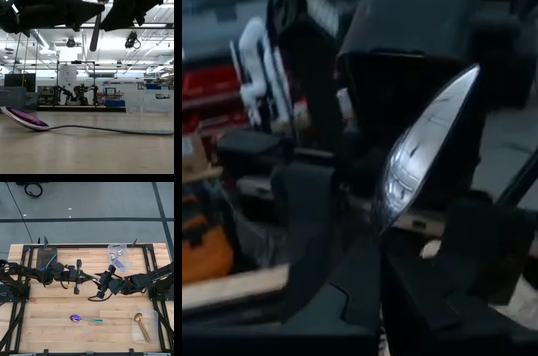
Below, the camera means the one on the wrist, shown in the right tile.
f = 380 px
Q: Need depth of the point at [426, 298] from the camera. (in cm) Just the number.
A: 6.8
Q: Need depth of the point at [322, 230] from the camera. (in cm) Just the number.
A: 15.2
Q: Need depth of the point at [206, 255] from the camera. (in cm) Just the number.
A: 239.9
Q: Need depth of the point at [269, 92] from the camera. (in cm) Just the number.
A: 249.7
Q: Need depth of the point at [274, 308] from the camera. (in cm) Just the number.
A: 56.3
